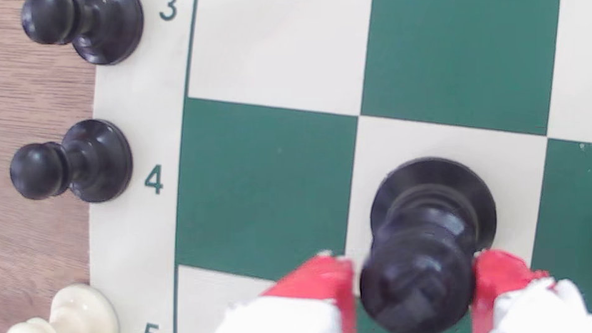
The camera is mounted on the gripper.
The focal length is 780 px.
<question>What depth does the camera see the spot at pixel 506,138 at (centimeters)? Just the number.</question>
<answer>14.8</answer>
<question>Depth of the spot at pixel 385,189 from the viewer (centimeters)? Just the number.</question>
<answer>14.7</answer>
<question>Depth reading at the spot at pixel 252,6 (centimeters)? Just the number.</question>
<answer>15.6</answer>
<question>Taking depth into account, what's the distance between the spot at pixel 252,6 and the spot at pixel 385,189 (centimeters)? Just the number.</question>
<answer>4.6</answer>
